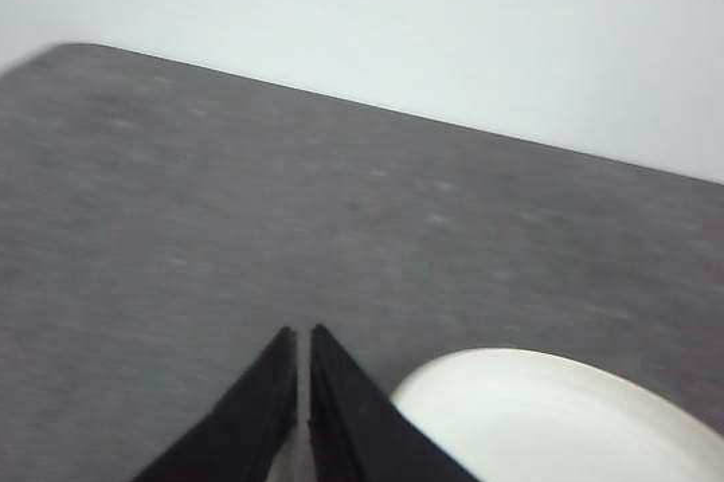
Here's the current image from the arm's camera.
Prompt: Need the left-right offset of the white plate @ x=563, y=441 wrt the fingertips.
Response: 133 mm to the right

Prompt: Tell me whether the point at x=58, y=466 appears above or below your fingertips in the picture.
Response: below

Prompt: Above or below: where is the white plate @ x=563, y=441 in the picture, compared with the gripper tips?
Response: below

